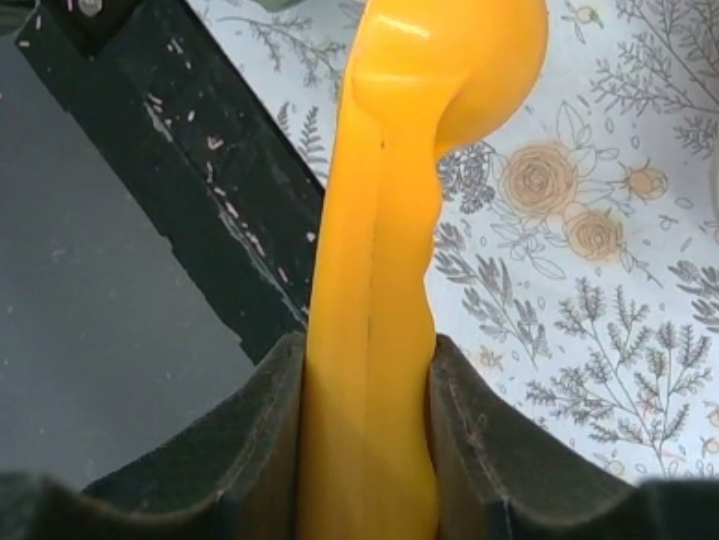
Note to self: check how much farther the spot at pixel x=193, y=337 is from the camera than the spot at pixel x=535, y=481. I need it in centimeters. 44.8 centimeters
Tell me which of the spot at pixel x=363, y=335 and the spot at pixel x=48, y=370 is more distant from the lens. the spot at pixel x=48, y=370
farther from camera: the spot at pixel x=396, y=219 than the spot at pixel x=370, y=442? yep
Give me the range from the camera to the spot at pixel x=603, y=374. I need it in centimeters. 40.8 centimeters
